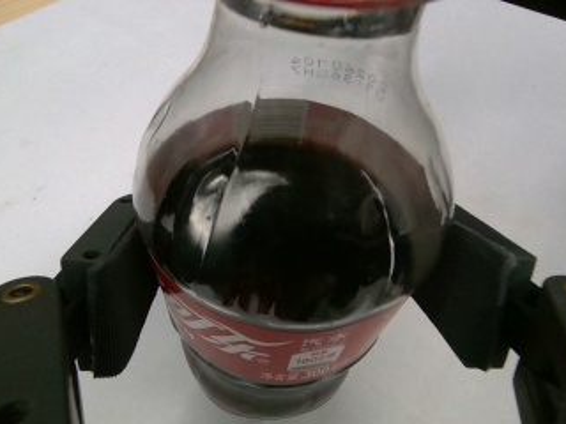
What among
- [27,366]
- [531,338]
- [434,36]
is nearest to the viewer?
[27,366]

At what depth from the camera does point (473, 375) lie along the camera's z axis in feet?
0.600

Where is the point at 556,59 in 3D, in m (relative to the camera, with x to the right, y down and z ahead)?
(0.230, -0.129, 0.341)

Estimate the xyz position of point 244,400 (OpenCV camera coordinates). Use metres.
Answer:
(-0.011, 0.055, 0.112)

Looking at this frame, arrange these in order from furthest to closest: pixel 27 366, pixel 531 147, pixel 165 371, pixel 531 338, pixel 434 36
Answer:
pixel 434 36
pixel 531 147
pixel 165 371
pixel 531 338
pixel 27 366

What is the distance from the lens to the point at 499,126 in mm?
286

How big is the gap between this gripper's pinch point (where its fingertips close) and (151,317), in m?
0.109

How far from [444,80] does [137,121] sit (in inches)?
9.41

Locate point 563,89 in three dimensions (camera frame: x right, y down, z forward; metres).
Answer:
(0.219, -0.096, 0.317)

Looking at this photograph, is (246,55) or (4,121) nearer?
(246,55)

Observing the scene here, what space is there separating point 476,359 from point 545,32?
0.391m

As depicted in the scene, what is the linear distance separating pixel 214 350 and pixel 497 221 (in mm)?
209

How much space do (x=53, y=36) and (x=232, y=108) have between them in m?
0.332

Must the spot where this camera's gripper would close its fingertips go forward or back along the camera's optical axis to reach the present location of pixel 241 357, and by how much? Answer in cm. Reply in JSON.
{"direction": "back", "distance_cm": 2.9}

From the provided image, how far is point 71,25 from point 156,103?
0.134 metres

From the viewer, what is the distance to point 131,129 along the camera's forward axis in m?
0.255

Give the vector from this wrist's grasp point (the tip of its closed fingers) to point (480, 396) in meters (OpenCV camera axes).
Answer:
(0.087, 0.081, 0.066)

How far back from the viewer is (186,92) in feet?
0.237

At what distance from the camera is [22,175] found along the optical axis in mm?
224

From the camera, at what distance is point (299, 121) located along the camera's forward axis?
0.065m

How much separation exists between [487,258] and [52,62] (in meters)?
0.332

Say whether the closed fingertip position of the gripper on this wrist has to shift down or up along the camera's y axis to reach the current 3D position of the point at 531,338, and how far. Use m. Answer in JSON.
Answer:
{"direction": "down", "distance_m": 0.021}

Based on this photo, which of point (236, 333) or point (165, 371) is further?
point (165, 371)

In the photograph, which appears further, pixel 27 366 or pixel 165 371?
pixel 165 371

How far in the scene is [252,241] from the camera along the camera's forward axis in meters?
0.067

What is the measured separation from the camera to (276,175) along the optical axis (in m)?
0.066

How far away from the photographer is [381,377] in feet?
0.584
